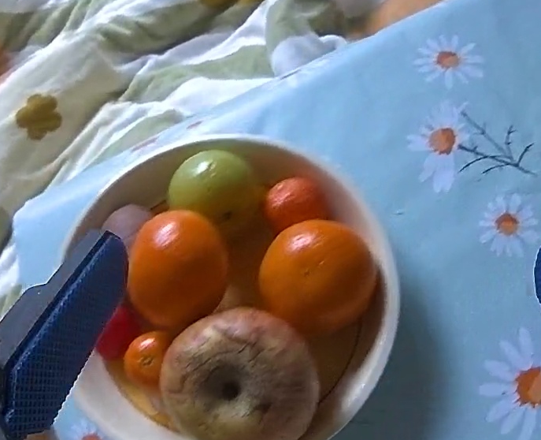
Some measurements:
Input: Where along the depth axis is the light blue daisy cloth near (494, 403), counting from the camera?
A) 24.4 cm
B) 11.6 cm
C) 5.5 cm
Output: A
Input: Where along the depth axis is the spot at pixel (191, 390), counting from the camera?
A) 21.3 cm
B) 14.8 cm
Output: A
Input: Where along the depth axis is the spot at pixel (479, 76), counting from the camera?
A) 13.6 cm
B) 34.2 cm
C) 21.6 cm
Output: B
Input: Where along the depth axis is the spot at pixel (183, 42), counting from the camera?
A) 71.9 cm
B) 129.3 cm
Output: A
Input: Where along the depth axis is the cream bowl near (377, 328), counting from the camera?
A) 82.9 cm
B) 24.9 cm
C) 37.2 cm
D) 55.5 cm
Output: B
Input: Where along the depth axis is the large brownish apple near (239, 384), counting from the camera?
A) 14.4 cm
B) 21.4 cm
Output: B
